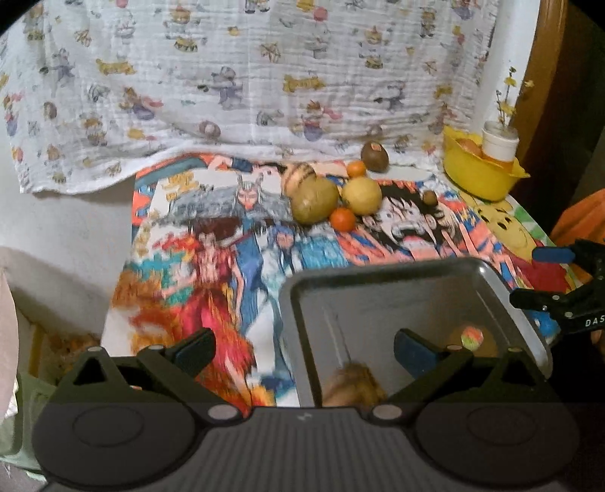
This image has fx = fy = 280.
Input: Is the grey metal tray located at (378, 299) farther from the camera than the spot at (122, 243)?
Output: no
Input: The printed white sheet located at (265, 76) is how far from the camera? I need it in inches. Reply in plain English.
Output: The printed white sheet located at (265, 76) lies at roughly 14.6 in from the camera.
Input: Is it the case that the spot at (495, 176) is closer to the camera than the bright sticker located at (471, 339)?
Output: no
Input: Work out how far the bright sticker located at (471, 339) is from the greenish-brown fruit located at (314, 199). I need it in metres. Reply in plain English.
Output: In the real scene, the bright sticker located at (471, 339) and the greenish-brown fruit located at (314, 199) are separated by 0.248 m, point to point.
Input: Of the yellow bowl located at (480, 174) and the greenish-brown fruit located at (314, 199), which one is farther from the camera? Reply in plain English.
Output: Ranking the greenish-brown fruit located at (314, 199) and the yellow bowl located at (480, 174) by depth, the farther comes out as the yellow bowl.
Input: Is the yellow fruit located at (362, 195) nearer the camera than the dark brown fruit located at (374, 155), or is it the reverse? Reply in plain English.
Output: Between the yellow fruit located at (362, 195) and the dark brown fruit located at (374, 155), the one more in the foreground is the yellow fruit.
